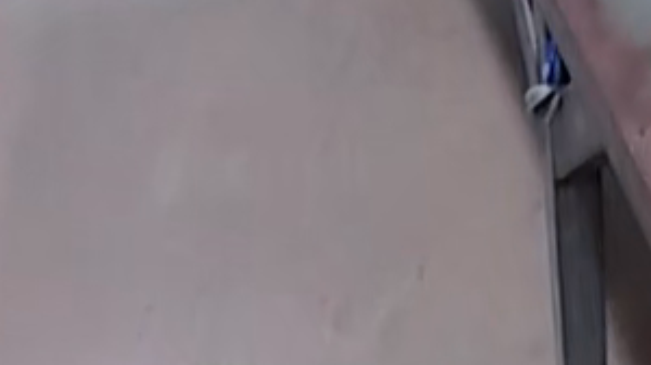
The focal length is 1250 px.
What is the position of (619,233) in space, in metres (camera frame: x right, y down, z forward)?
(0.241, 0.041, 1.005)

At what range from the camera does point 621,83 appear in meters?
0.723

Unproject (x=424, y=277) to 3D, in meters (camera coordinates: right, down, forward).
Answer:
(0.136, 0.129, 1.702)

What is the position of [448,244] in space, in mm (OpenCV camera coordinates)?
(166, 83, 1673)

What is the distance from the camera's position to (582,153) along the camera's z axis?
2.736 ft

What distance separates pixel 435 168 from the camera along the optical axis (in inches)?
64.74

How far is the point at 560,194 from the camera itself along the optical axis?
3.241 ft

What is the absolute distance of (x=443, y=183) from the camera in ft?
5.372

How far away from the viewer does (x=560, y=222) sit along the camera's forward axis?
101.6cm

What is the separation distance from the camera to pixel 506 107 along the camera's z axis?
1520 millimetres

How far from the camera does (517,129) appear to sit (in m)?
1.517

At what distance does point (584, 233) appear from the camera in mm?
1021

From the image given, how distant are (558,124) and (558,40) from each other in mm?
61
